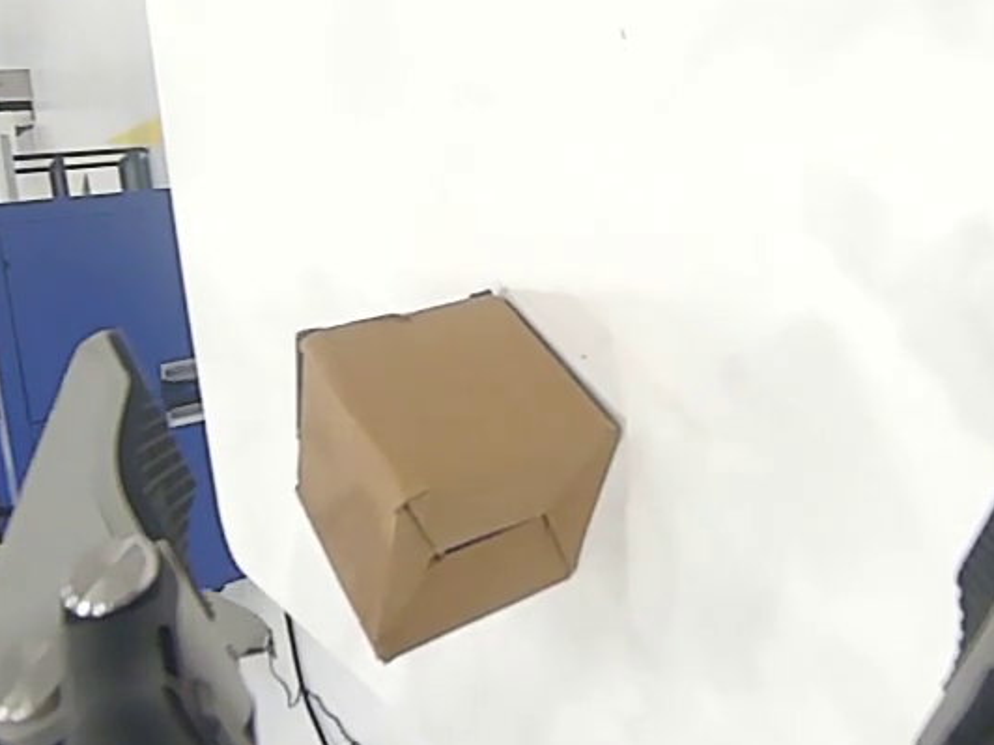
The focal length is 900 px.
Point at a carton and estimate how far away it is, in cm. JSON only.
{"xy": [451, 480], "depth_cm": 27.0}
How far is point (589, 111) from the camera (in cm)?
29.9
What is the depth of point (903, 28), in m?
0.208
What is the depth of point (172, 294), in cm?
129.2
